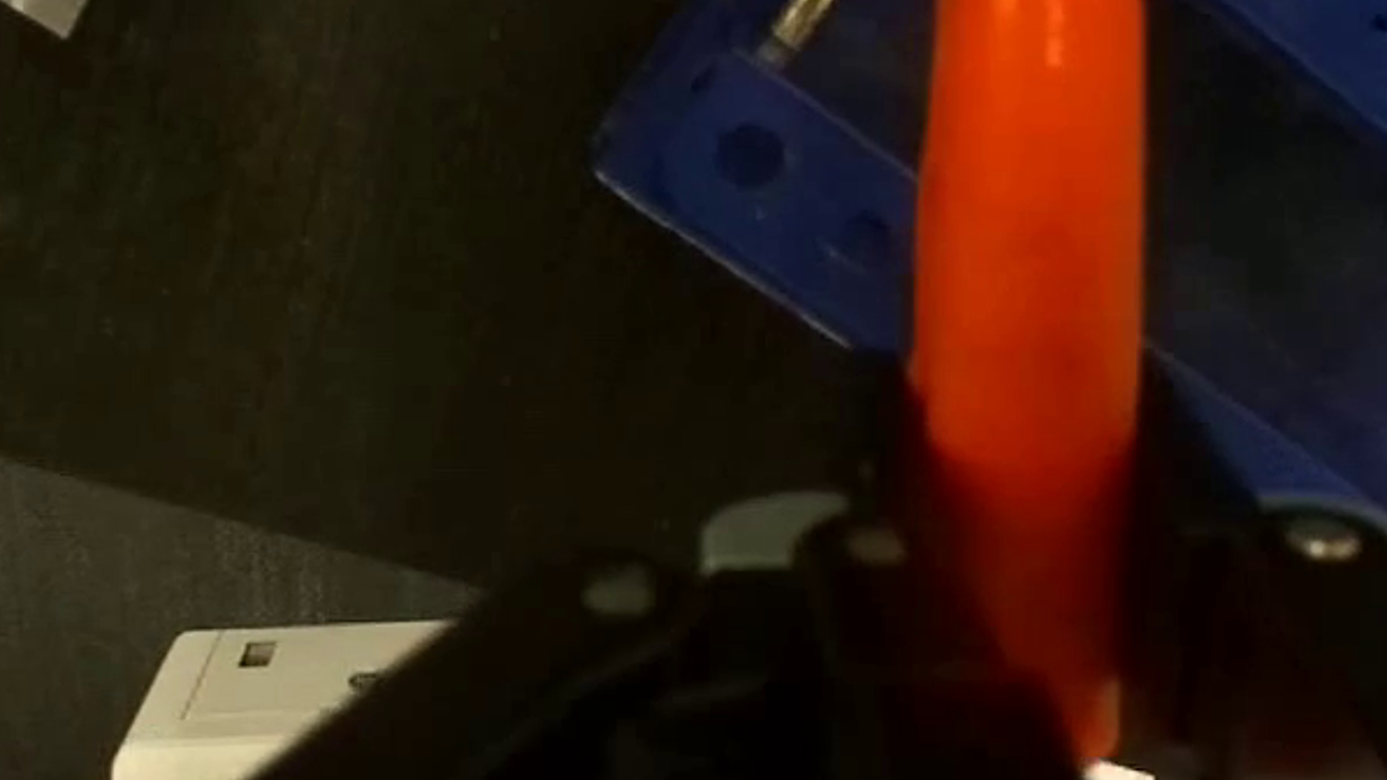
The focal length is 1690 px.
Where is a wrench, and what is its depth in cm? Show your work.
Location: (1037, 126)
Edge pixels: (919, 176), (1147, 183)
Apparent size = sqrt((1147 - 919)^2 + (183 - 176)^2) = 228 px
Real size ≈ 2.1 cm
Depth = focal length * real size / apparent size = 1690 * 2.1 / 228 = 15.6 cm
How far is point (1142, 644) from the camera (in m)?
0.152
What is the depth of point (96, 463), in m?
0.347
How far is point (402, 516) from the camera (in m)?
0.353
